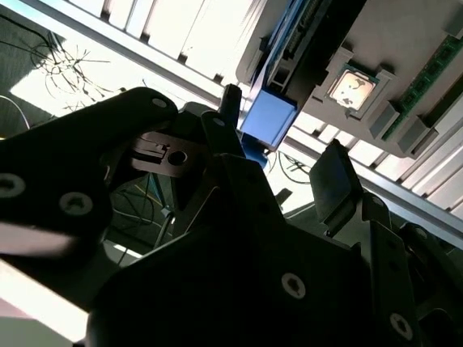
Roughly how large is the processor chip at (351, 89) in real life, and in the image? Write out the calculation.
Actual size ~ 3.4 cm
Edges: (340, 105), (363, 74)
Apparent size = sqrt((363 - 340)**2 + (105 - 74)**2) = 39 px
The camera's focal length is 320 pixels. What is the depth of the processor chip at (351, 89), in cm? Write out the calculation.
Depth = focal length * actual size / apparent size = 320 * 3.4 / 39 = 27.9 cm
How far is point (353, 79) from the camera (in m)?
0.295
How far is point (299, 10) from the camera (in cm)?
15.9
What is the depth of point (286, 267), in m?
0.069
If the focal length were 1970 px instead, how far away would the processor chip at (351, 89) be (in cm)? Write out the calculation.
Depth = focal length * actual size / apparent size = 1970 * 3.4 / 39 = 171.7 cm
